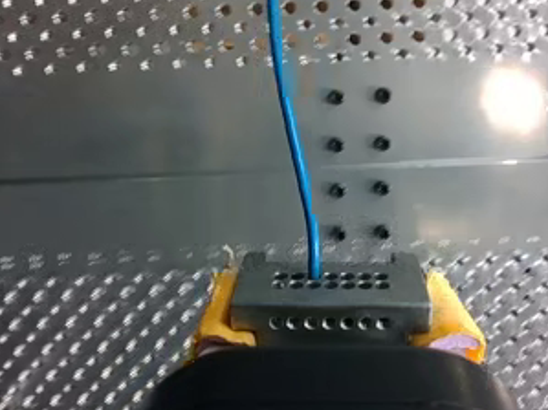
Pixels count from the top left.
The range from the camera to the surface at column 488, row 10 is 336 mm.
The surface at column 81, row 152 appears at a camera distance of 373 mm.
The depth of the surface at column 481, row 215 is 365 mm.
Along the camera's viewing axis, the surface at column 140, row 227 is 382 mm out.
Measured in 3D, the distance from the surface at column 140, row 227 to the surface at column 427, row 249 is 197 mm.
The surface at column 427, row 249 has a depth from the camera of 373 mm.
The surface at column 0, row 279 is at a depth of 397 mm.
The surface at column 519, row 324 appears at a camera distance of 381 mm.
